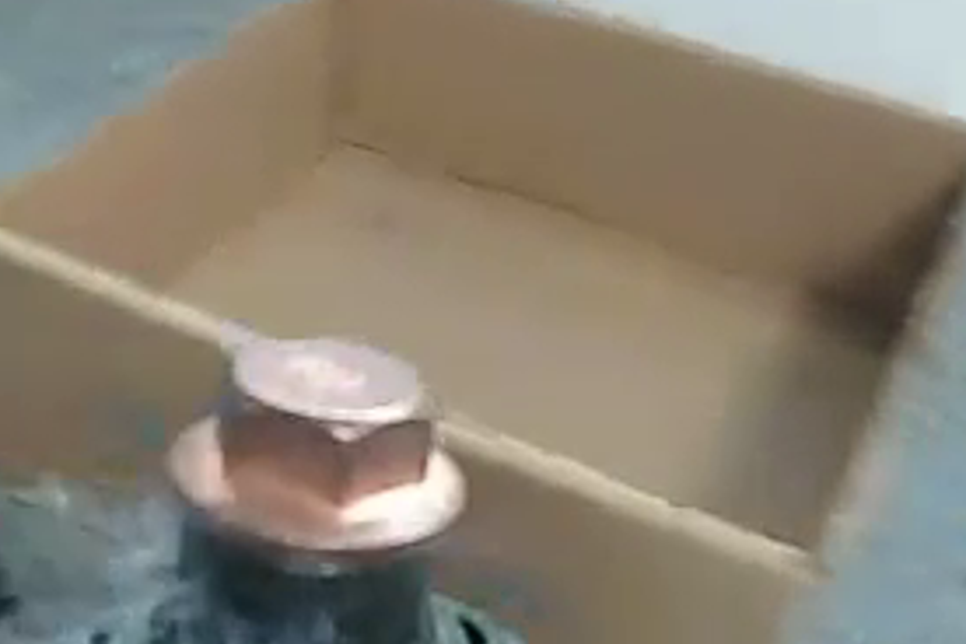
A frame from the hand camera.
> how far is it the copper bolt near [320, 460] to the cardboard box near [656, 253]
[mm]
Looks like 277 millimetres.
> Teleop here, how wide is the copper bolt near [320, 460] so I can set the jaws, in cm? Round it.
It's about 2 centimetres across.
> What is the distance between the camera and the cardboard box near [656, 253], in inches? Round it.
About 15 inches.
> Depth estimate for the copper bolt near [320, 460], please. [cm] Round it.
It's 10 centimetres away.
